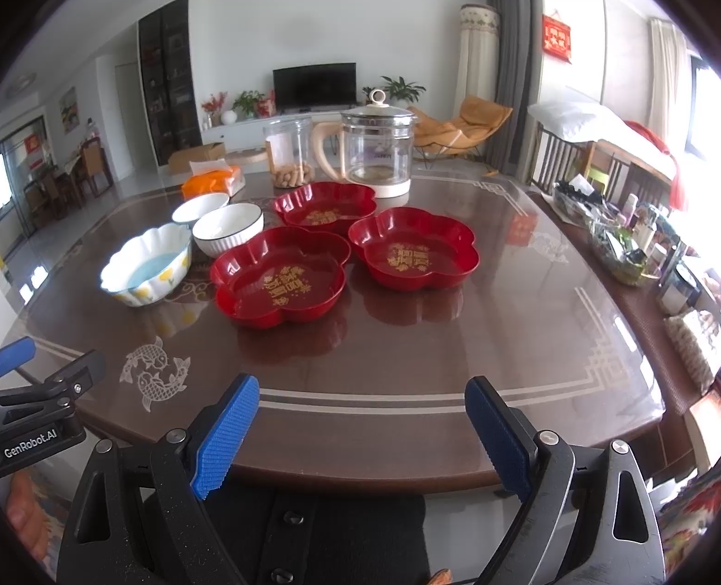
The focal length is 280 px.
**I need to know if the point at 135,321 is closer than 720 mm to the camera.
(A) No
(B) Yes**
(B) Yes

**Quick one: depth of the point at 383,215?
(A) 597 mm
(B) 838 mm
(C) 425 mm**
(C) 425 mm

**How far back from the lens is the point at 263,490?
(A) 198 mm
(B) 134 mm**
(A) 198 mm

**Verify: the point at 387,163 has smaller depth from the camera than the point at 401,440.
(A) No
(B) Yes**
(A) No

